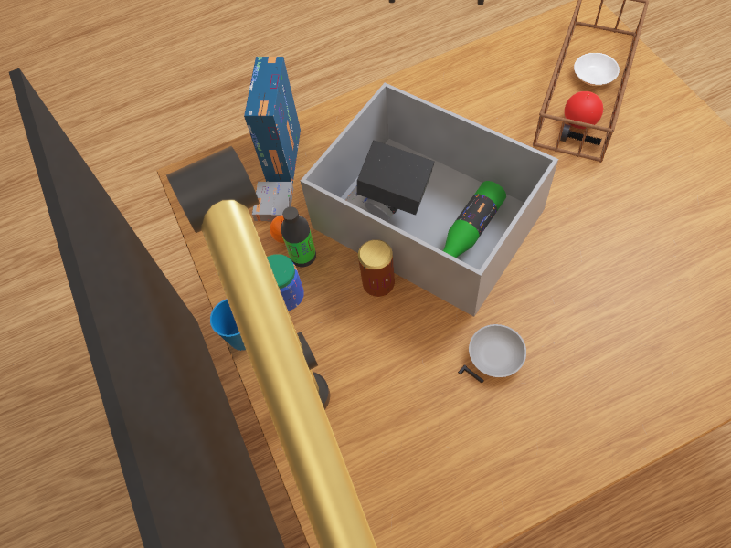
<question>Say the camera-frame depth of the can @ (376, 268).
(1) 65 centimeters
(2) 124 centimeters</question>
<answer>2</answer>
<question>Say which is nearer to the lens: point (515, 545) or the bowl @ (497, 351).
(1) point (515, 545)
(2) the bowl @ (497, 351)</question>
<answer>2</answer>
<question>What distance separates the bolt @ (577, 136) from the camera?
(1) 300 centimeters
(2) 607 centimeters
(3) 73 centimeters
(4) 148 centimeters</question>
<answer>4</answer>
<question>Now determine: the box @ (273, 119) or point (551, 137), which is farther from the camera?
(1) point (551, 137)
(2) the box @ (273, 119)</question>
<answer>1</answer>
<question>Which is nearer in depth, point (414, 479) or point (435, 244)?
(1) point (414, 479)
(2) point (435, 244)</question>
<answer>1</answer>
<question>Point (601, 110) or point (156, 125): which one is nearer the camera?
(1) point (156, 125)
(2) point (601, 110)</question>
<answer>2</answer>
